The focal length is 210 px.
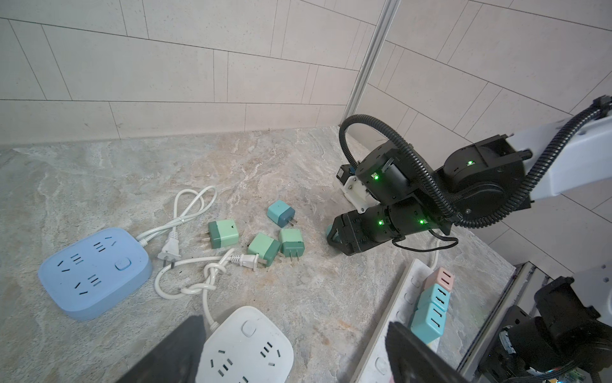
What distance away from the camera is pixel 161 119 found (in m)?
0.56

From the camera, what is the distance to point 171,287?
12.39 inches

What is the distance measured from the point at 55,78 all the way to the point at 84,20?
12.0 centimetres

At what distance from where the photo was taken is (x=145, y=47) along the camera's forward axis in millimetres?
463

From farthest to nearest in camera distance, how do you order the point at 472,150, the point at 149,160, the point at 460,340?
1. the point at 149,160
2. the point at 460,340
3. the point at 472,150

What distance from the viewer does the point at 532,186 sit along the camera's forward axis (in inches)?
8.02

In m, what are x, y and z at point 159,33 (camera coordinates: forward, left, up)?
(0.462, 0.294, 0.343)

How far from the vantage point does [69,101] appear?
17.69 inches

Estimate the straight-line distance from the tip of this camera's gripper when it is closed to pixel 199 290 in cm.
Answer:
24.6

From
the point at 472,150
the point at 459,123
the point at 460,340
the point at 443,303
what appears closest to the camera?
the point at 472,150

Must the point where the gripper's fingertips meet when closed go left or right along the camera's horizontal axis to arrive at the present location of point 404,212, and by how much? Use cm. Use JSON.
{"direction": "right", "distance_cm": 14.9}

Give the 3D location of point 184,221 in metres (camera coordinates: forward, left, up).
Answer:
(0.380, 0.198, -0.030)

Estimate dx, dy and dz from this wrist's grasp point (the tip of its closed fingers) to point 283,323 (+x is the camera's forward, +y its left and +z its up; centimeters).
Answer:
(22.5, 1.8, -11.5)

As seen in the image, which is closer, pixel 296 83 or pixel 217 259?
pixel 217 259

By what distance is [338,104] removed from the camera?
2.884 feet

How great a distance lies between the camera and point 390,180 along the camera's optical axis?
10.73 inches

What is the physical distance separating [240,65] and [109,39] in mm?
275

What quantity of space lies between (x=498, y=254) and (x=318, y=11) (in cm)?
79.7

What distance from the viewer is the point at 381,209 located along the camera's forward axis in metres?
0.33

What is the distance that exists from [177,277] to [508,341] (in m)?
0.56

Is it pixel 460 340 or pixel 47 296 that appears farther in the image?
pixel 460 340

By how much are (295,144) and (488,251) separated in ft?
2.00

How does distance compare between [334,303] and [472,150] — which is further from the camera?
[334,303]

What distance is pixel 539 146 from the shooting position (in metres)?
0.20

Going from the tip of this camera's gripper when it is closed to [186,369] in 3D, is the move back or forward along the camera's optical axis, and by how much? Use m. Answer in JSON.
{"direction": "back", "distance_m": 0.018}

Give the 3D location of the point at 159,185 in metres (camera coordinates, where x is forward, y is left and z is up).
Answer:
(0.445, 0.283, 0.036)

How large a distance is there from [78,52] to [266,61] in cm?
40.8
